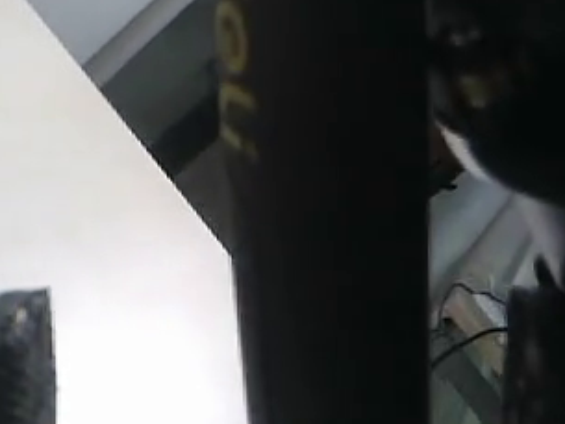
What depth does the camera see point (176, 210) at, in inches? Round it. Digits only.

31

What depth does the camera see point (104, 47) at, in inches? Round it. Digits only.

55

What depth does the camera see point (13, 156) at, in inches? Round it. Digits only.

24

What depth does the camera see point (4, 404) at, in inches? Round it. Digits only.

4

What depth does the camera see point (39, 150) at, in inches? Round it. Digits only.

25

